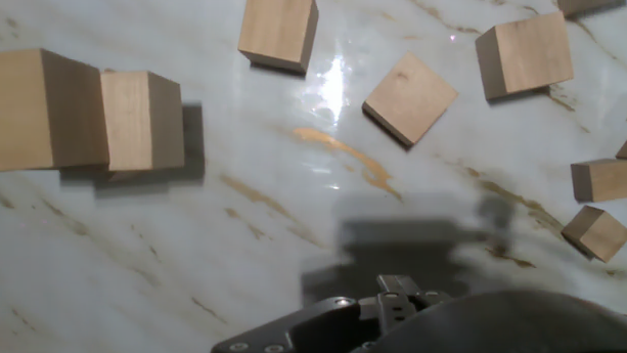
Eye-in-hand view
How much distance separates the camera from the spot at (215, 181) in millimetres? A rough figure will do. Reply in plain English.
I'd estimate 398 millimetres.

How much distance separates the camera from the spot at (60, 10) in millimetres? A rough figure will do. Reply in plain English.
I'd estimate 396 millimetres.

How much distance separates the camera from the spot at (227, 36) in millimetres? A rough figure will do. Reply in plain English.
I'd estimate 391 millimetres.

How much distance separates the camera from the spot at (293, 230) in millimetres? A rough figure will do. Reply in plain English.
I'd estimate 398 millimetres.

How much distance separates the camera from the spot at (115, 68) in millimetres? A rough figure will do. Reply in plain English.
I'd estimate 397 millimetres.

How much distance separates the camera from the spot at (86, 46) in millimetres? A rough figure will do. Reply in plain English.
I'd estimate 397 millimetres.

